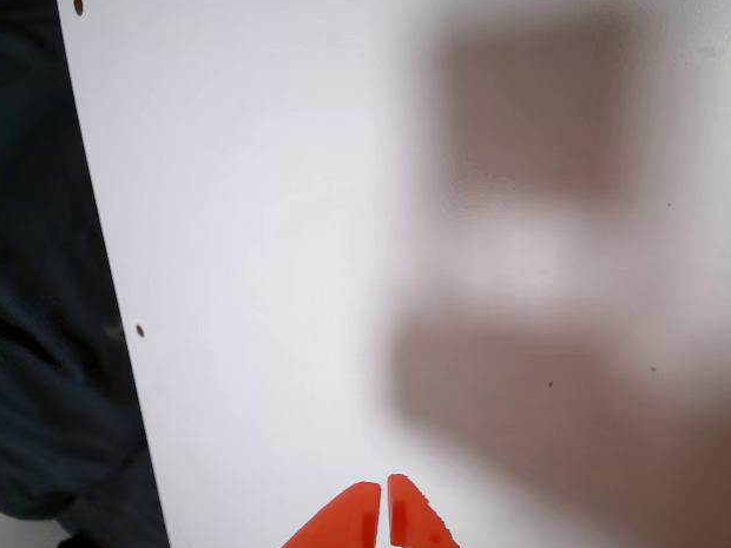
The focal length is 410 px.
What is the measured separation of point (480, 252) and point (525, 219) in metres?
0.013

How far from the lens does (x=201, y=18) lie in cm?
13.5

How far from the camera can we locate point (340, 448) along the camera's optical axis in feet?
0.539

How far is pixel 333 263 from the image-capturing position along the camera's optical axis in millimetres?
134

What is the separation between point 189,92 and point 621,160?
140mm

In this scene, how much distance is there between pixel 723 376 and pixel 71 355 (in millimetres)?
449

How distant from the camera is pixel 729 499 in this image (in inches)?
2.91

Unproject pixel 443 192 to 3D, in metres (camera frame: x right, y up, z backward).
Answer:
(0.018, 0.019, -0.097)

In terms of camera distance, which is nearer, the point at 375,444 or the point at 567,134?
the point at 567,134

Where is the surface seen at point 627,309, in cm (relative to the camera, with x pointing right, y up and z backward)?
(4.9, -0.7, -7.7)

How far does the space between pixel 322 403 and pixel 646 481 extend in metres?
0.109

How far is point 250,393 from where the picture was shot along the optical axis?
18.9 cm

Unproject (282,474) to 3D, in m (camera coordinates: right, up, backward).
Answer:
(-0.040, -0.097, -0.196)

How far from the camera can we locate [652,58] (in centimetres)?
6.5

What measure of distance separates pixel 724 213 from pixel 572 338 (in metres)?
0.033

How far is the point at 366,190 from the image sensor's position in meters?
0.116

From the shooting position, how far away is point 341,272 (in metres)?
0.133

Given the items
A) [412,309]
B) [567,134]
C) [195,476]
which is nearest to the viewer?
[567,134]

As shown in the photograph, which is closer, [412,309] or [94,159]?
[412,309]

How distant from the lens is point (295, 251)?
14.5cm

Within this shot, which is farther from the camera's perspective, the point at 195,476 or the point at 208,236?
the point at 195,476

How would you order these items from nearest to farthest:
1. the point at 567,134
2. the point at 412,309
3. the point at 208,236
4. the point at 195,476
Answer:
the point at 567,134 < the point at 412,309 < the point at 208,236 < the point at 195,476

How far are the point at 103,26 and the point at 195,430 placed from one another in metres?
0.203
